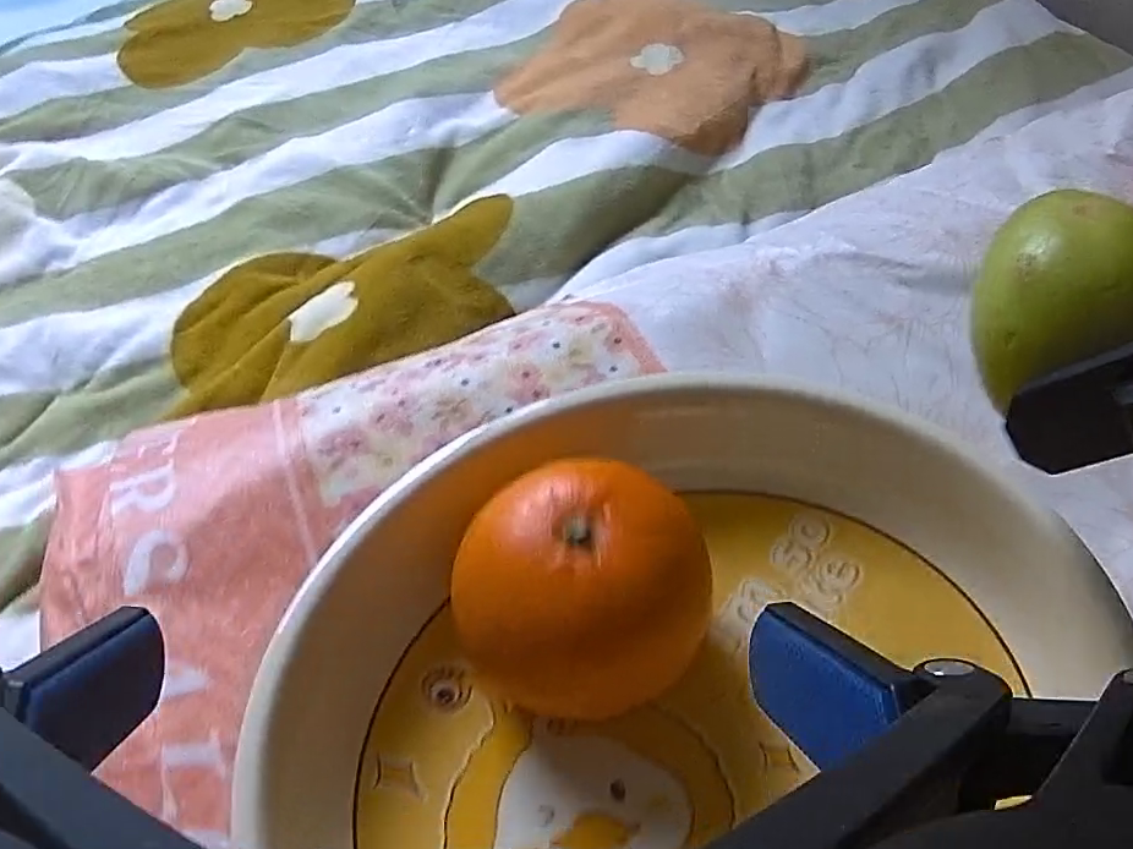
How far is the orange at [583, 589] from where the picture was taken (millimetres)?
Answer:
178 millimetres.
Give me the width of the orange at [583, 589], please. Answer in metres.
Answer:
0.056 metres.
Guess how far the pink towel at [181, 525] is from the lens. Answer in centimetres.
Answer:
24.7 centimetres.
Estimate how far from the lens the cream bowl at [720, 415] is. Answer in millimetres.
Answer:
224 millimetres.
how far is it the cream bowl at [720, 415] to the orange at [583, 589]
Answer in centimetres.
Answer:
7.1 centimetres.
